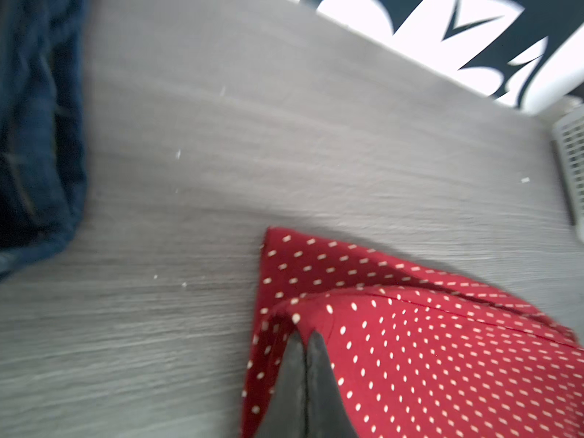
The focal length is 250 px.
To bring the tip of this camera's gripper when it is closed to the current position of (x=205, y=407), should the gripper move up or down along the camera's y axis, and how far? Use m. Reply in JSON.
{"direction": "down", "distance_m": 0.047}

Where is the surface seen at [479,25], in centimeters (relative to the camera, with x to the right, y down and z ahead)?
(22.6, -21.8, 27.7)

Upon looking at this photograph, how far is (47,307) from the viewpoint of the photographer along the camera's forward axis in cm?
12.0

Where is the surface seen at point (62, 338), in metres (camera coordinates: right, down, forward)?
(-0.106, 0.051, 0.120)

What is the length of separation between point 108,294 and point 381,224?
192mm

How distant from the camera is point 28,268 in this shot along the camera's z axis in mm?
119

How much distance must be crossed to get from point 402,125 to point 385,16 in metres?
0.13

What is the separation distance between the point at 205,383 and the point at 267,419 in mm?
98

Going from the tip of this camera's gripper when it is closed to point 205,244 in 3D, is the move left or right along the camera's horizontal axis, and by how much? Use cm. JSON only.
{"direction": "left", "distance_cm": 5.5}

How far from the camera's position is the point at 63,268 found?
0.406 feet

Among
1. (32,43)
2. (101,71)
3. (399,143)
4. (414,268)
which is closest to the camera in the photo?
(32,43)

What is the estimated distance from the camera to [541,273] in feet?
1.00

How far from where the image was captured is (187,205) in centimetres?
15.1

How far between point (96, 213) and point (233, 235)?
7.1 cm

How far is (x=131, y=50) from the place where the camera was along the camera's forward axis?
15.3 centimetres

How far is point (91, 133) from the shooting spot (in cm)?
13.7

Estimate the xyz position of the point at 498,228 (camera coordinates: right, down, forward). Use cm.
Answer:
(24.9, 1.0, 28.5)

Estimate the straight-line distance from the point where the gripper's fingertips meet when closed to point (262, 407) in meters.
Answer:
0.07

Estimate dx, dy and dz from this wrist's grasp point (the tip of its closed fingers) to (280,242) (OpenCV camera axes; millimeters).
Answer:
(-11, -33, 69)

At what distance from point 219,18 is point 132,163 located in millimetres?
124

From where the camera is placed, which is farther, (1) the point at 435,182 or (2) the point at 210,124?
(1) the point at 435,182

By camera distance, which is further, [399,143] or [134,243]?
[399,143]

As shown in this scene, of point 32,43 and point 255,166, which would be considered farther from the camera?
point 255,166

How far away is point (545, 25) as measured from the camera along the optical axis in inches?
10.85

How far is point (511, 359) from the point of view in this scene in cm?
23.5

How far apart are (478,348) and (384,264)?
0.434 ft

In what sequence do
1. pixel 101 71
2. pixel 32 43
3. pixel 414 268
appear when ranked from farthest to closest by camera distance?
pixel 414 268 → pixel 101 71 → pixel 32 43
